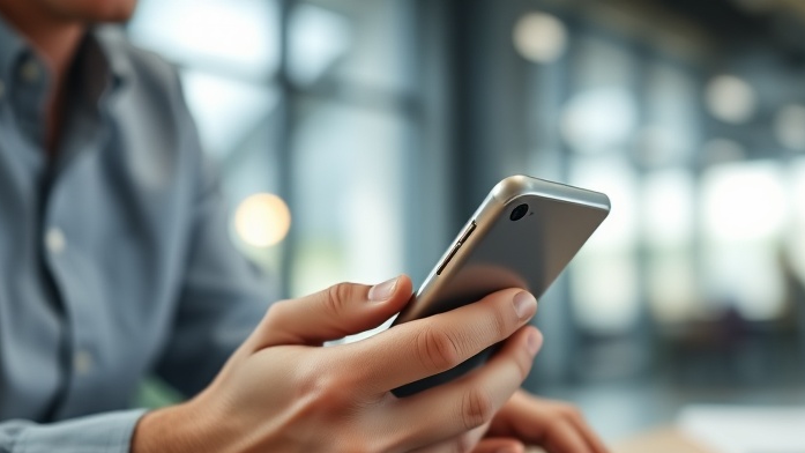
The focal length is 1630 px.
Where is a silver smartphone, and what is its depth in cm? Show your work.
Location: (507, 251)
Edge pixels: (394, 390), (581, 188)
Apparent size = √((581 - 394)² + (390 - 188)²) = 275 px
True size ≈ 11.6 cm
Distance = focal length × true size / apparent size = 1630 × 11.6 / 275 = 68.8 cm
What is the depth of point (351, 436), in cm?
69.6
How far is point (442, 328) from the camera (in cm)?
67.5
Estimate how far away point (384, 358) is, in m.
0.67
